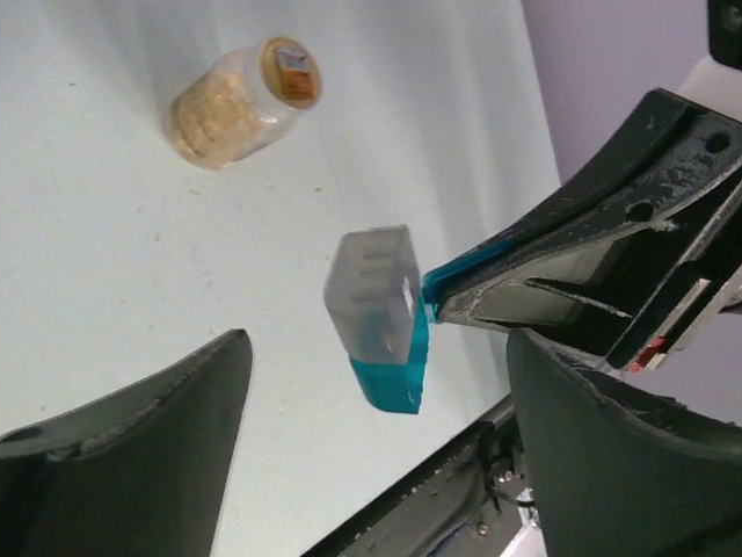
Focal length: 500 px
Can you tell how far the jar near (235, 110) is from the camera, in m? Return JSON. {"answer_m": 0.255}
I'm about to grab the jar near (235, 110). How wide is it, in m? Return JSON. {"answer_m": 0.049}
